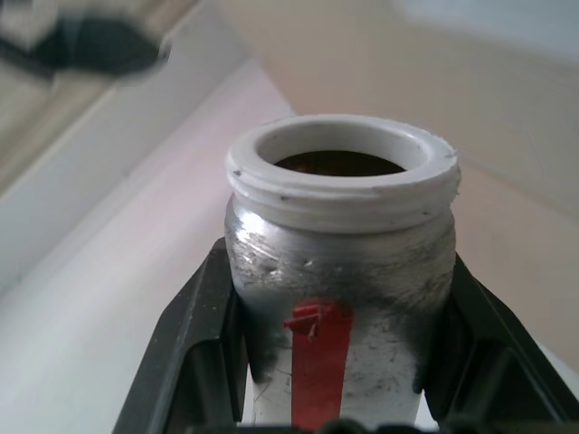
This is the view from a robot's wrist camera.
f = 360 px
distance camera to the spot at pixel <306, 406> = 71 mm
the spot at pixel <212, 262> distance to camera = 75 mm
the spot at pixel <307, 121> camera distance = 70 mm
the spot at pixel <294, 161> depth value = 72 mm
